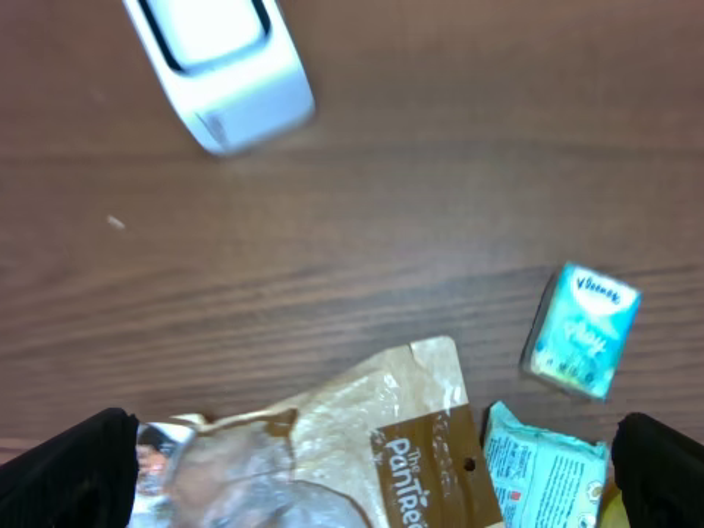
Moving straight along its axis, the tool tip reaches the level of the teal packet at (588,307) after 0.190 m.
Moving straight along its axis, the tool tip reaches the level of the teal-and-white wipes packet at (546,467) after 0.132 m.
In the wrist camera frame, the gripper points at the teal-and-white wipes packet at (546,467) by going down.
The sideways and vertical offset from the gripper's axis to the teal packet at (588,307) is 0.126 m to the right and 0.079 m down.
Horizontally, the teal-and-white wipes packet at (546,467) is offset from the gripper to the right.
